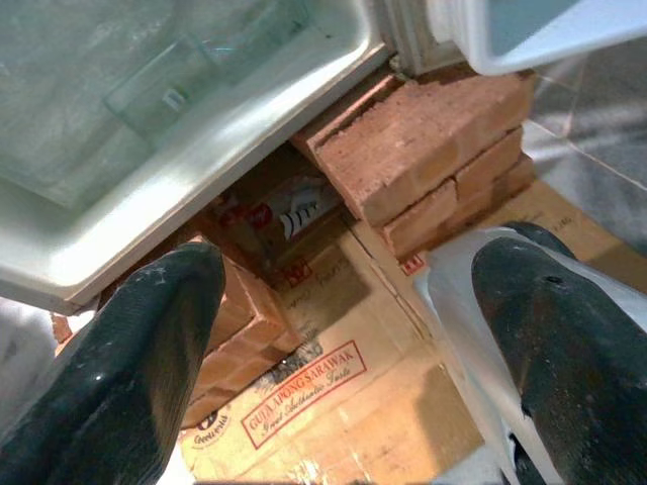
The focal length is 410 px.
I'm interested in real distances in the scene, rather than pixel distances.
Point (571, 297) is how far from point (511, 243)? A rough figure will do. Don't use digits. Three centimetres
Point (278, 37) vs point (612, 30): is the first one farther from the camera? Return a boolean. True
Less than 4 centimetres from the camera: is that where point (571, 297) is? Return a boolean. False
